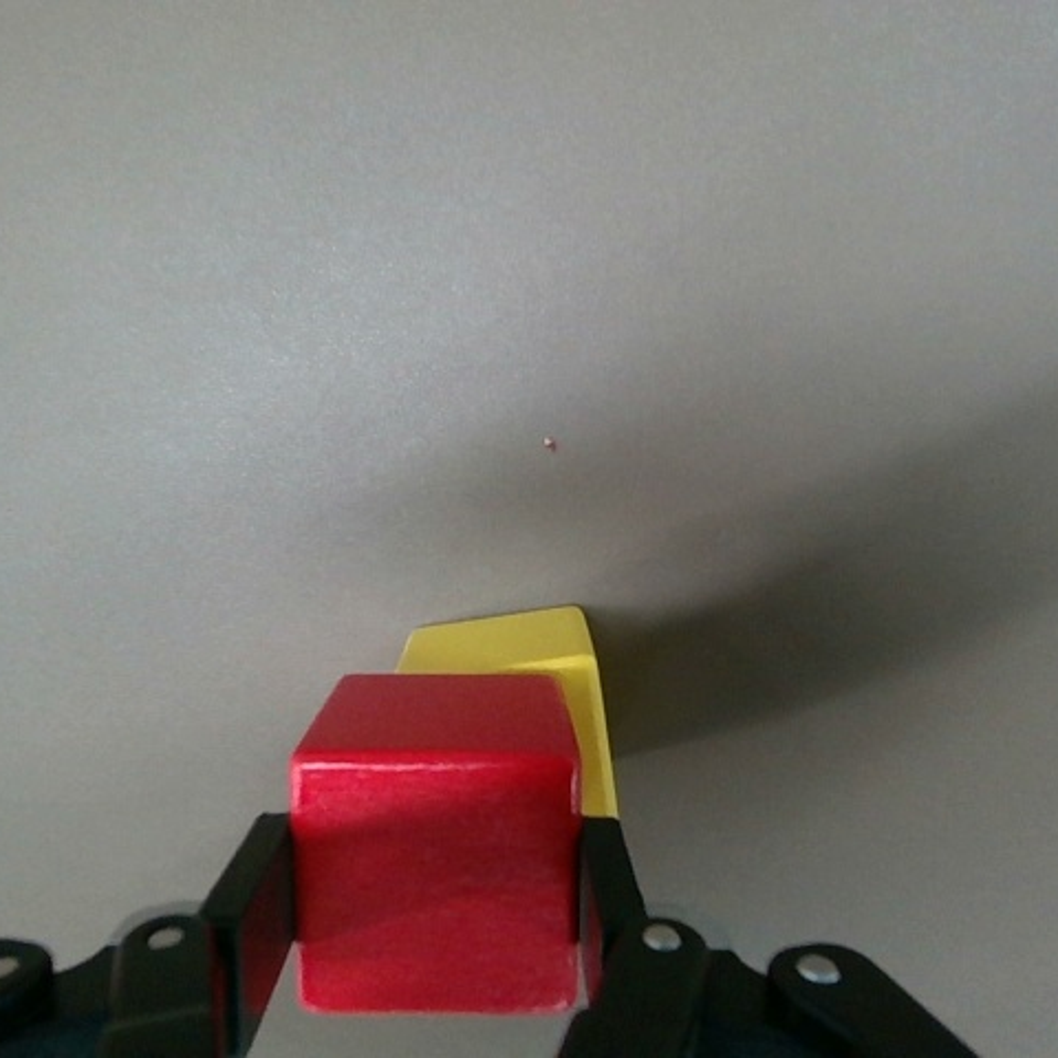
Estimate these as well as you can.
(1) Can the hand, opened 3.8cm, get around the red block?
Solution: no
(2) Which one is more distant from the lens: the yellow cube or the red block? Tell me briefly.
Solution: the yellow cube
